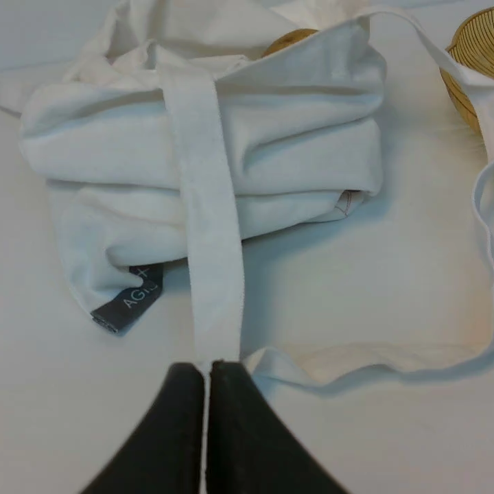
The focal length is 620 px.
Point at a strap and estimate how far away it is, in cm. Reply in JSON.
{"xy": [207, 206], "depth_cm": 27.7}
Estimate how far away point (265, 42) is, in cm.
41.3
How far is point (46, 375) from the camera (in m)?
0.300
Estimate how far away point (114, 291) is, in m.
0.317
